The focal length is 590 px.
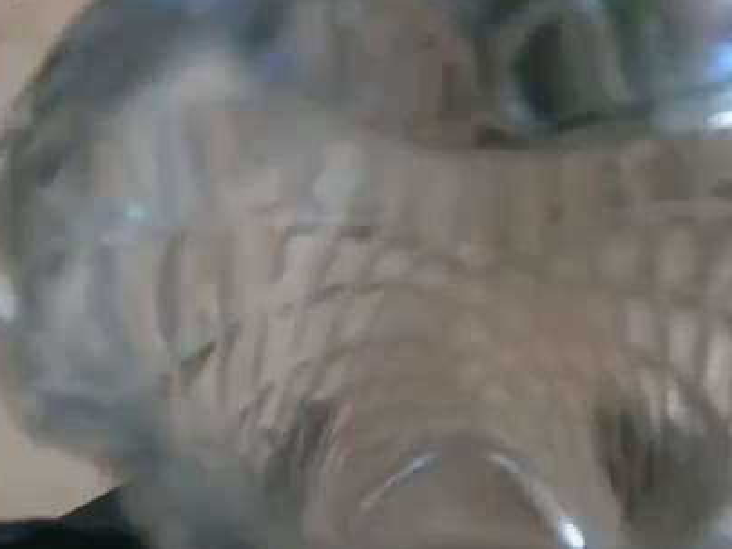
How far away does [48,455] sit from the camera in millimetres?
121

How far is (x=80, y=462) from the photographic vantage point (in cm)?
11.9

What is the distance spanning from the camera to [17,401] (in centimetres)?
12.7

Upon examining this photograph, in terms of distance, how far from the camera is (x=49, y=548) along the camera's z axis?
0.120 ft

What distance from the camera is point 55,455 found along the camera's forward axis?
0.396 feet

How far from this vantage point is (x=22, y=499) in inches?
4.74

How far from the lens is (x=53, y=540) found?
37 millimetres
